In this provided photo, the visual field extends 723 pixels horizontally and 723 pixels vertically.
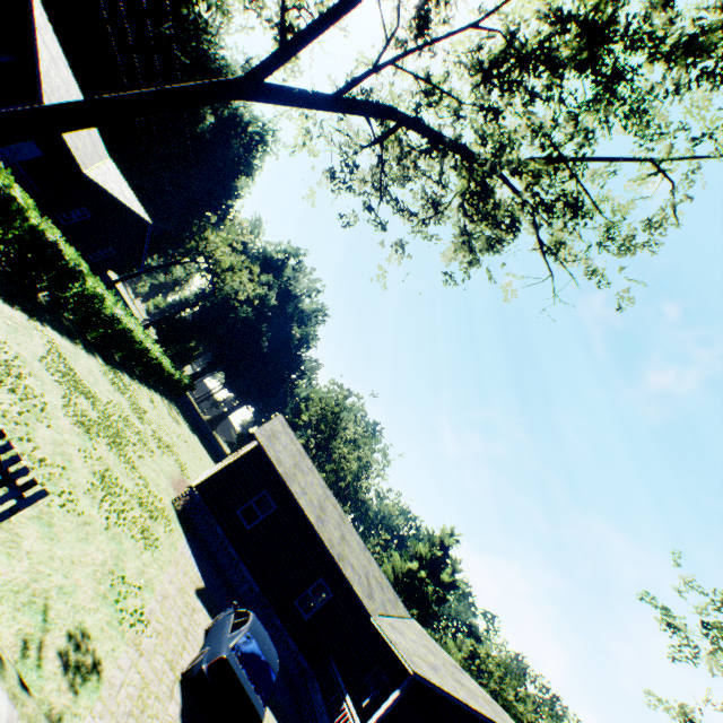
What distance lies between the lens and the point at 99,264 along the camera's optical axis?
1098 inches

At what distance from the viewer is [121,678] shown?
6.35 m

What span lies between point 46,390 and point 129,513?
443cm

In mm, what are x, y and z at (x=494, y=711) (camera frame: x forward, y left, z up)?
(14344, -5267, -13873)

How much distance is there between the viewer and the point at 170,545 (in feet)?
41.6

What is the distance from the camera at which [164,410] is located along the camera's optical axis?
31.7 m

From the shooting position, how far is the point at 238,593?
16250mm

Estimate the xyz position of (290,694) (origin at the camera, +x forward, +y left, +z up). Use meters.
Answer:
(15.61, 3.05, -14.37)

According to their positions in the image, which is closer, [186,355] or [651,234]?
[651,234]

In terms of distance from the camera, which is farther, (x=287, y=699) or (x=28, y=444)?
(x=287, y=699)

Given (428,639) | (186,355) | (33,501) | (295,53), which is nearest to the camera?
(33,501)

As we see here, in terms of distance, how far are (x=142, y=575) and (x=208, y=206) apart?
64573 millimetres

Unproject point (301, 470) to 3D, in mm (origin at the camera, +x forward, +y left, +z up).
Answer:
(19922, 3331, -6008)

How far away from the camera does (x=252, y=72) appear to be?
9.16 meters

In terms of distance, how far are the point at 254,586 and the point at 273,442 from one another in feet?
21.1

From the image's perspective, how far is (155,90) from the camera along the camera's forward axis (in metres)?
8.31

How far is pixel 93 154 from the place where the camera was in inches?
858

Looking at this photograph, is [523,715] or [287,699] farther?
[523,715]

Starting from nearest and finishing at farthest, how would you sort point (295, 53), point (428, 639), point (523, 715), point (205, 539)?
point (295, 53) → point (205, 539) → point (428, 639) → point (523, 715)

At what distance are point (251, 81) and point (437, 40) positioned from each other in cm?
469

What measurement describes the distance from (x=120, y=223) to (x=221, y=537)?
73.0 feet

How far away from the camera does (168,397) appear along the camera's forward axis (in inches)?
1651

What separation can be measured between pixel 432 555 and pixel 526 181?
189 feet
